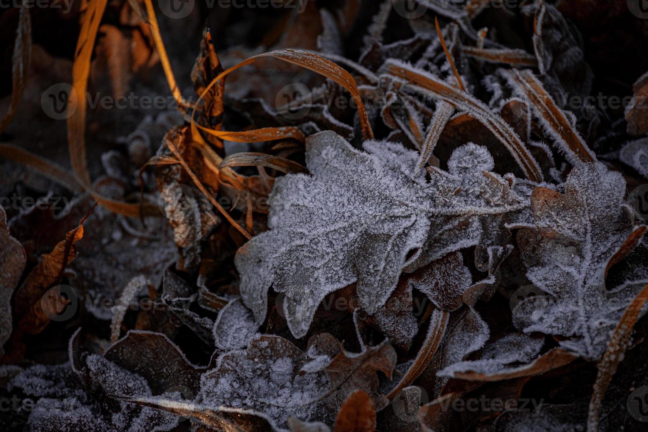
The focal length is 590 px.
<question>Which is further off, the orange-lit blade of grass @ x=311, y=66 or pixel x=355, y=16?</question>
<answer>Looks like pixel x=355, y=16.</answer>
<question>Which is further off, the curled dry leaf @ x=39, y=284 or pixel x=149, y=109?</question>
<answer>Looks like pixel x=149, y=109.</answer>
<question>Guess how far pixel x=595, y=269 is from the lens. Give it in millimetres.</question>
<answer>172 mm.</answer>
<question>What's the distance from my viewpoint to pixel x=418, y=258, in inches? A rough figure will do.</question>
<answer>7 in.</answer>
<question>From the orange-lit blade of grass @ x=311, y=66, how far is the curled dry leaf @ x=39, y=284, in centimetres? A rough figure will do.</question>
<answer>About 13 cm, straight-line.</answer>
